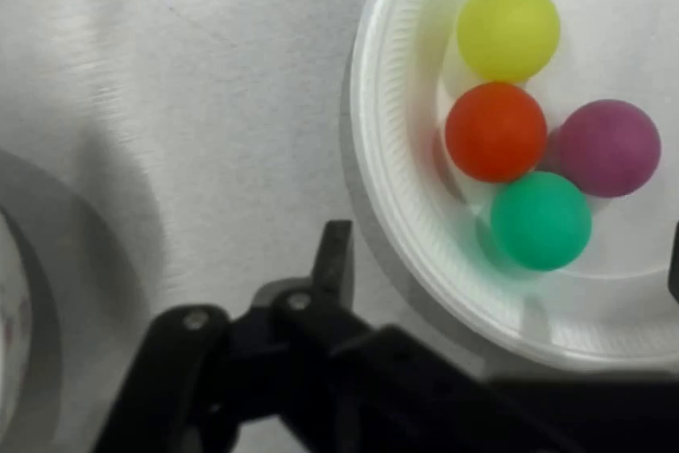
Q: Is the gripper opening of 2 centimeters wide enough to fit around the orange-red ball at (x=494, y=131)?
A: no
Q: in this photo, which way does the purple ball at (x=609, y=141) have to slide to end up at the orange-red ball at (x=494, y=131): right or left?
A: left
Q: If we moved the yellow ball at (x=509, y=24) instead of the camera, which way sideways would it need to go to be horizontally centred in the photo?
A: left
